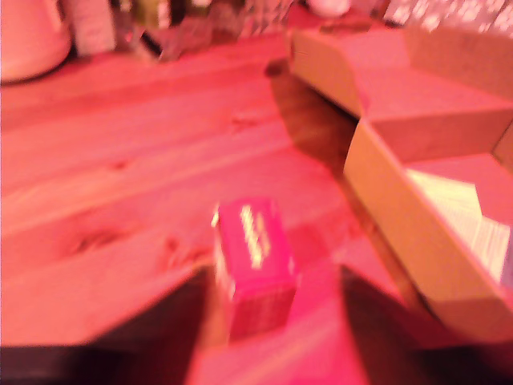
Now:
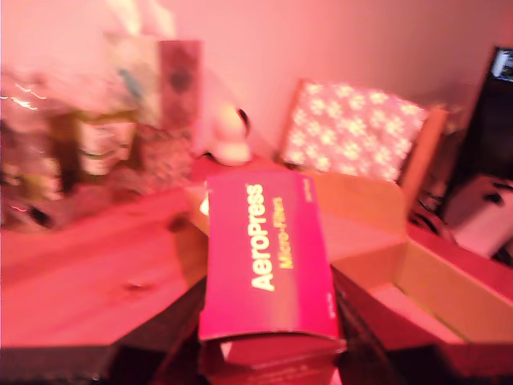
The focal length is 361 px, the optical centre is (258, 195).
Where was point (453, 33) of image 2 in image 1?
out of view
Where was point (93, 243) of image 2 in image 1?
[197, 77]
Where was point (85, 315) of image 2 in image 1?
[199, 137]
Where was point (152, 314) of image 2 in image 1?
[256, 144]
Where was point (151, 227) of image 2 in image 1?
[248, 70]
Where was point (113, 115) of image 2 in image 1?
out of view
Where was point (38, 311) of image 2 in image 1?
[160, 128]
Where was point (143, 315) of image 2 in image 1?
[248, 144]
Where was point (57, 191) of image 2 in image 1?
[165, 16]
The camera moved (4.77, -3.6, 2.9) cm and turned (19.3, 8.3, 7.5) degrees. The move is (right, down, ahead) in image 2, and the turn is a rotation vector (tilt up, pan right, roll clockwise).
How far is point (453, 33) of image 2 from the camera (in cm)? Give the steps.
Match in image 1: out of view, so can't triangulate
Depth by eye ≈ 115.9 cm
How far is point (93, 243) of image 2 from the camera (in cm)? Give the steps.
Match in image 1: (197, 77)
Lens distortion: small
With the camera's turn undone = (197, 77) rotated by (-19.3, -8.3, -7.5) degrees = (138, 213)
Shift in x = 138 - 93 = 45 px
Pixels from centre = 138 - 258 = -120 px
Depth = (focal length * move right - pixels from centre * move ahead) / shift = (361 * 4.77 - (-120) * 2.9) / 45 = (1721.97 - (-348)) / 45 = 2069.97 / 45 = 46.0 cm
